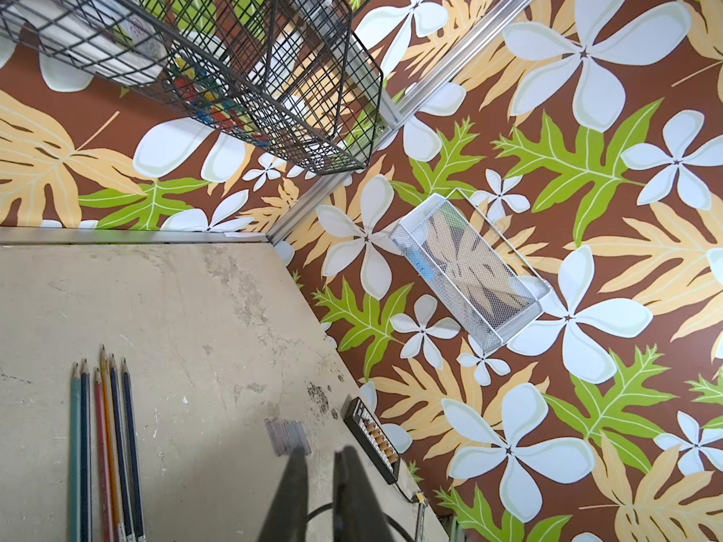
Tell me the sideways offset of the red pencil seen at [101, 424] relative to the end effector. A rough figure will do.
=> left 0.22 meters
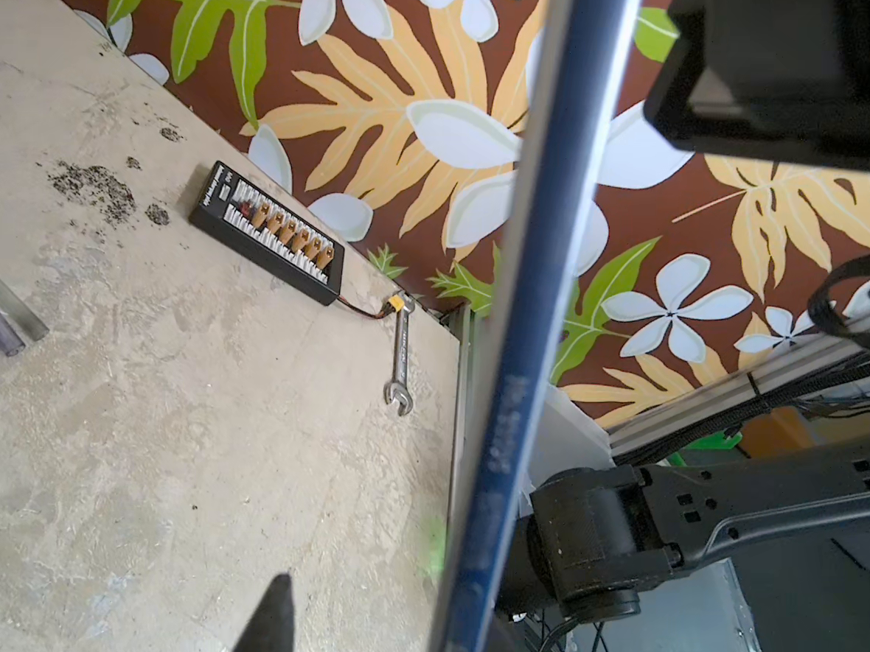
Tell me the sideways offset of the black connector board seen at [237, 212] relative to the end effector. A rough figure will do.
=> left 0.11 meters
